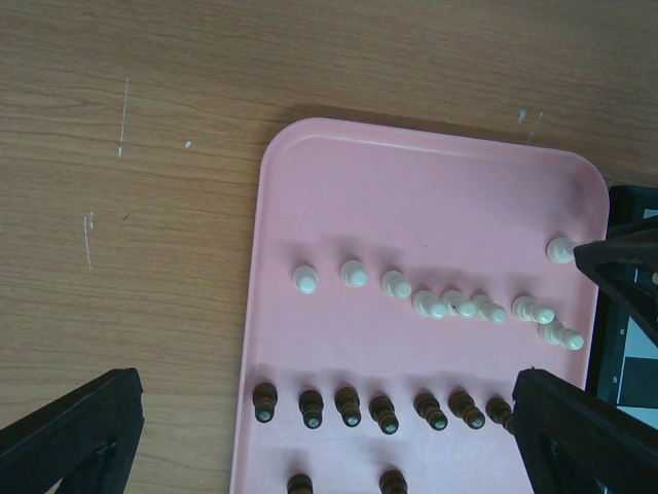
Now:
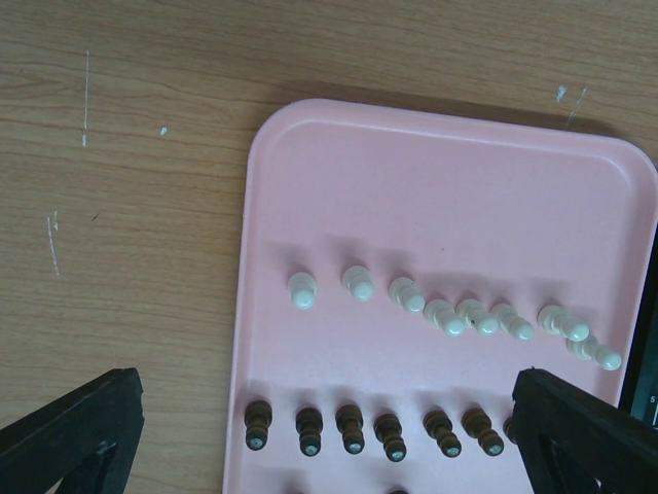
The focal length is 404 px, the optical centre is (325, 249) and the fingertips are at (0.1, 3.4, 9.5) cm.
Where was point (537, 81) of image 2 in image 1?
[501, 106]
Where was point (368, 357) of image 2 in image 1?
[363, 343]
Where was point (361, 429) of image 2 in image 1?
[357, 406]
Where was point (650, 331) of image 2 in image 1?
[609, 315]
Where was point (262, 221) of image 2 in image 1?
[271, 221]
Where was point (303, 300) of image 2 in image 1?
[306, 290]
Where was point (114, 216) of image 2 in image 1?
[142, 216]
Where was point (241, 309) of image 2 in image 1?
[251, 298]
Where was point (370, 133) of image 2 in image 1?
[363, 147]
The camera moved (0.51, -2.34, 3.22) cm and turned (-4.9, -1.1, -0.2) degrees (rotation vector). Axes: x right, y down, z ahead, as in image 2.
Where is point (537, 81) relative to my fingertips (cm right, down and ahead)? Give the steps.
Match in image 1: (501, 106)
Lens distortion: small
With the camera's turn undone = (501, 106) rotated by (4.9, 1.1, 0.2) degrees = (517, 65)
Shift in x = 517 - 537 = -20 px
Pixels from centre = 517 - 325 = 192 px
Depth = (focal length * move right - pixels from centre * move ahead) / shift = (404 * 0.51 - 192 * 3.22) / (-20) = (206.04 - 618.24) / (-20) = -412.2 / (-20) = 20.6 cm
Right of the camera: about 11.0 cm
Down from the camera: about -8.6 cm
Offset = (right, down, depth) - fingertips = (11.0, -8.6, 20.6) - (0.1, 3.4, 9.5) = (10.9, -12.0, 11.1) cm
Would the fingertips close on that exact spot? no
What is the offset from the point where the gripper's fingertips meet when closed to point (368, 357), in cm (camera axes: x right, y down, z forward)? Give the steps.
Match in image 1: (363, 343)
Lens distortion: small
With the camera's turn undone = (363, 343) rotated by (4.9, 1.1, 0.2) degrees = (370, 307)
Shift in y = 307 - 357 = -50 px
Pixels from centre = 307 - 249 = 58 px
Depth = (focal length * move down - pixels from centre * move ahead) / shift = (404 * (-2.34) - 58 * 3.22) / (-50) = (-945.36 - 186.76) / (-50) = -1132.12 / (-50) = 22.6 cm
Right of the camera = (x - centre x) * depth / focal length = (368 - 325) * 22.6 / 404 = 2.4 cm
Down from the camera = (y - centre y) * depth / focal length = (357 - 249) * 22.6 / 404 = 6.0 cm
Offset = (right, down, depth) - fingertips = (2.4, 6.0, 22.6) - (0.1, 3.4, 9.5) = (2.3, 2.6, 13.1) cm
Would the fingertips close on that exact spot? no
